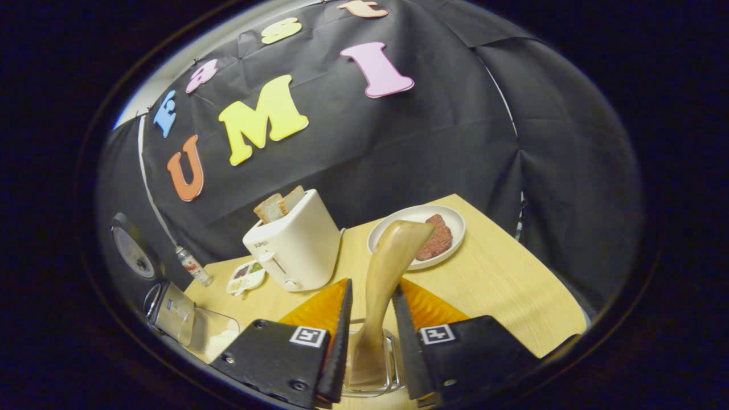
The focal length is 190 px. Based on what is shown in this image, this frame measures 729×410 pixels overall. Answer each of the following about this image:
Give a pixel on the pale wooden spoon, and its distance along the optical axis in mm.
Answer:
(382, 285), 101 mm

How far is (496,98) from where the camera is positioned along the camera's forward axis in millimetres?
433

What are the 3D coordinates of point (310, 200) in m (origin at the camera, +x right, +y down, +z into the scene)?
(-0.118, -0.022, 0.372)

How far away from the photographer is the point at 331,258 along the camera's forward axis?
355 mm

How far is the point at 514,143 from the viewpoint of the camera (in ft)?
1.660

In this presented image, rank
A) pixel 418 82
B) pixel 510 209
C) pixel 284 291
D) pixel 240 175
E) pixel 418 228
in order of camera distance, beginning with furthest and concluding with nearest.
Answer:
pixel 510 209 → pixel 240 175 → pixel 418 82 → pixel 284 291 → pixel 418 228

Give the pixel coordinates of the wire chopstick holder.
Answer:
(393, 364)

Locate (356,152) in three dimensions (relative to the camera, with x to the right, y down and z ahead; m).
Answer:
(-0.029, -0.203, 0.556)

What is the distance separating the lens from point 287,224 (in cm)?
27.7

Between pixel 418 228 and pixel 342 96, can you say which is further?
pixel 342 96

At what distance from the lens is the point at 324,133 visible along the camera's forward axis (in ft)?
1.746

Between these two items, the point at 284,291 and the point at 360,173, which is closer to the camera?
the point at 284,291

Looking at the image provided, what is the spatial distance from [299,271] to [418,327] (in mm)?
271

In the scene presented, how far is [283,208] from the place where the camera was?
32.4 cm

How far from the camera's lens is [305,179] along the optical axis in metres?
0.585

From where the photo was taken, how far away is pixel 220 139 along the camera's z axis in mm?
516

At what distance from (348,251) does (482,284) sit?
296 mm

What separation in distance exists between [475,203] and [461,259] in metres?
0.457

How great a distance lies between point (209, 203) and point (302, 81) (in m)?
0.678
